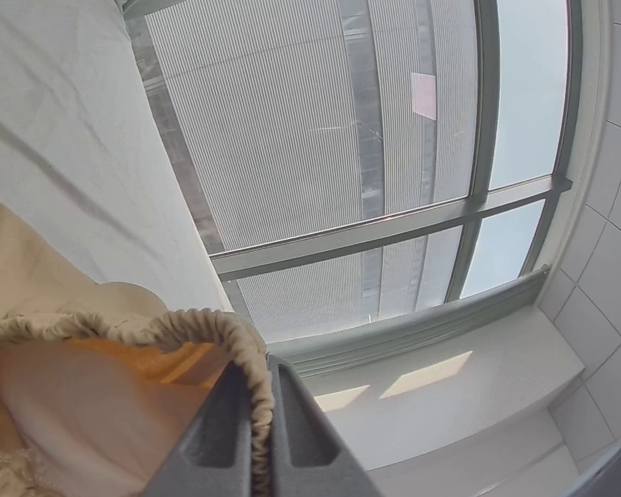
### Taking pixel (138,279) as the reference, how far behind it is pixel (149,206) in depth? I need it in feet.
0.4 feet.

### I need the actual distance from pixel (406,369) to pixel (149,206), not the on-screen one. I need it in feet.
7.1 feet.

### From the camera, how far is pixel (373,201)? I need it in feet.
5.1 feet.

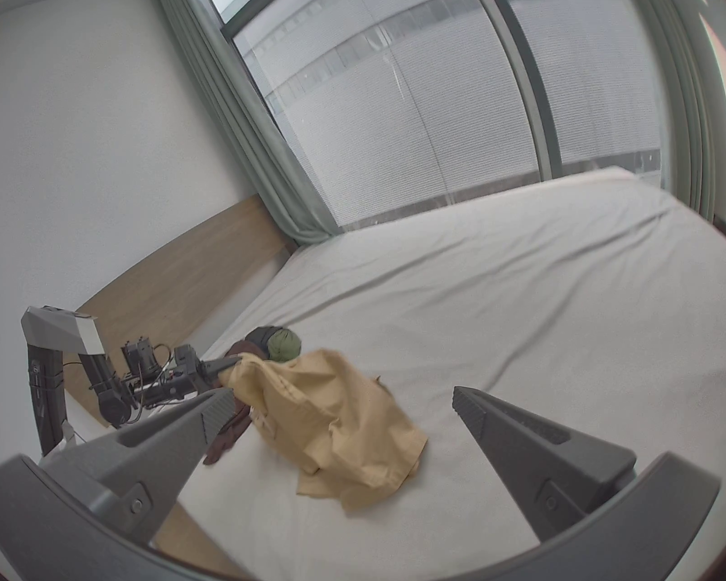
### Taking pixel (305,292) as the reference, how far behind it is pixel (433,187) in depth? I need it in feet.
0.9 feet.

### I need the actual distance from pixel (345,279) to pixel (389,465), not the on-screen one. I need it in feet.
2.3 feet.

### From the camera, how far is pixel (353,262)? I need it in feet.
3.4 feet.

